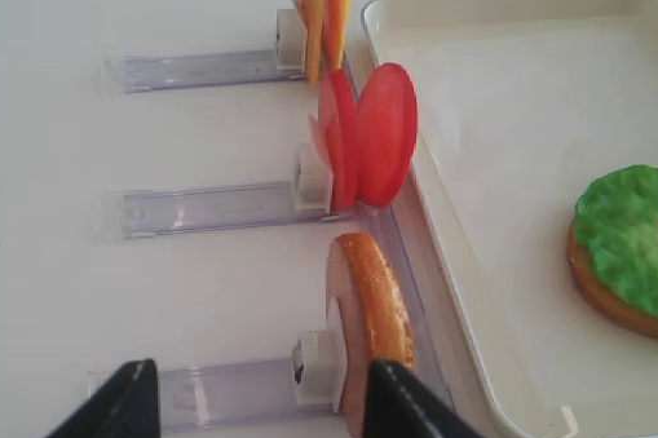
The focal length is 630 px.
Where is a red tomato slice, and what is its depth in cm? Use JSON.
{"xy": [387, 109], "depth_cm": 35.6}
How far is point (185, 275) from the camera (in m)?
0.376
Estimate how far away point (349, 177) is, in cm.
35.0
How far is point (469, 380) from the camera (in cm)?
33.6
